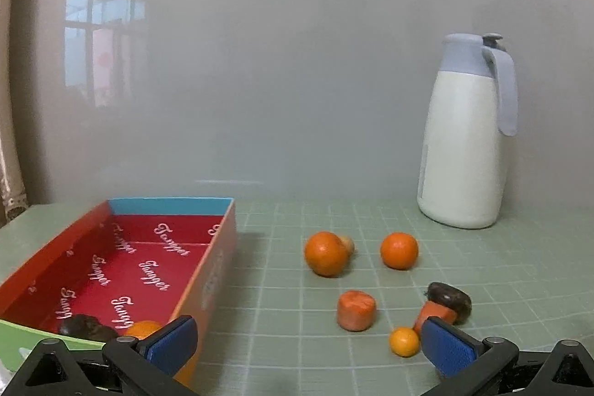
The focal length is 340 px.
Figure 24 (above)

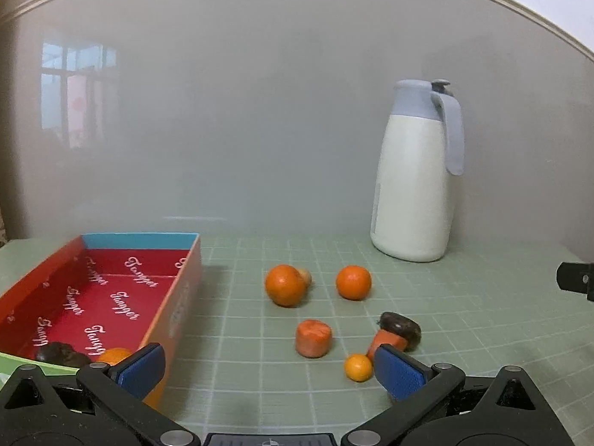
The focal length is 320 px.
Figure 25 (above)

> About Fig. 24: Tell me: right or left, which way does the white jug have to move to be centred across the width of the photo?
Left.
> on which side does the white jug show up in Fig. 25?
Right.
